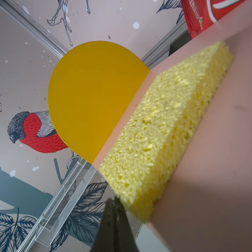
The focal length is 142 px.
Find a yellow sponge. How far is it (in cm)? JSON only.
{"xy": [164, 134], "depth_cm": 8.7}
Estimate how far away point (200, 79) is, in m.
0.091
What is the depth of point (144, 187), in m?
0.082
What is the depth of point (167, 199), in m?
0.080
